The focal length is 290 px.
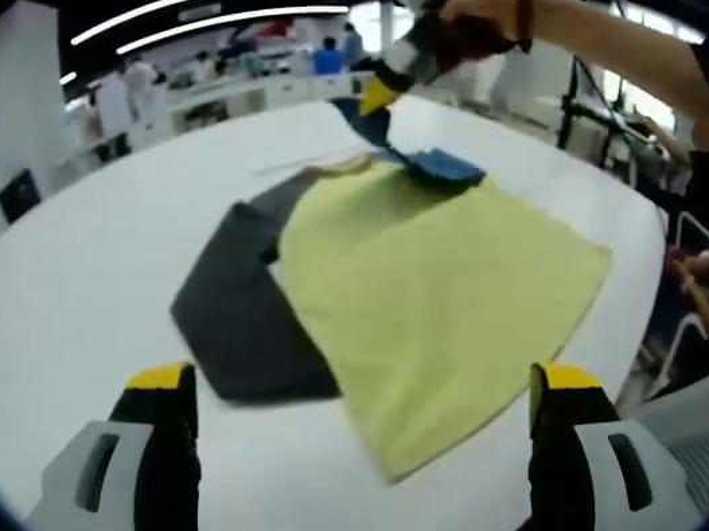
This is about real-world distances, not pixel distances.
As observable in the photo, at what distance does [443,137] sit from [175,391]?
67.0cm

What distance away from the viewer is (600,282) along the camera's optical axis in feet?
0.771

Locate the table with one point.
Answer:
(67, 268)

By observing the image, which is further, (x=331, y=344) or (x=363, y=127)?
(x=363, y=127)

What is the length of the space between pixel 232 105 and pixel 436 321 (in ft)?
15.503

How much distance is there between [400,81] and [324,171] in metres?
0.225

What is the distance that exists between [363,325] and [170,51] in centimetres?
662.1

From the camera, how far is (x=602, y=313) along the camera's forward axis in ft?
0.675

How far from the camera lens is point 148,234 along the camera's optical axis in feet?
1.124

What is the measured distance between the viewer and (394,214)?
34.0 centimetres

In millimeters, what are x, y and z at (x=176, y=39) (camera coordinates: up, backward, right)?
(4435, -3506, -3640)

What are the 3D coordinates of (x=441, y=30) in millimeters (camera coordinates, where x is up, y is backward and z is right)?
(203, -176, 75)

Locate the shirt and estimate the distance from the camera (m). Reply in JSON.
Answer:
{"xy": [431, 296], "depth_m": 0.243}

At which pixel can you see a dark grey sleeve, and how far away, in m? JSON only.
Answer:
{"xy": [242, 321], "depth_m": 0.224}

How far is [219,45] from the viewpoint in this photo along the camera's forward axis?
4.022 meters

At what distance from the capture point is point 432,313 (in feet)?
0.752

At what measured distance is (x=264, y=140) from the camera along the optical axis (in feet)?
2.021

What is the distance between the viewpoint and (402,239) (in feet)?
0.994

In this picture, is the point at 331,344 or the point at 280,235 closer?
the point at 331,344

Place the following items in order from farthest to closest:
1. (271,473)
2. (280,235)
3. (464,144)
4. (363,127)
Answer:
(464,144)
(280,235)
(363,127)
(271,473)
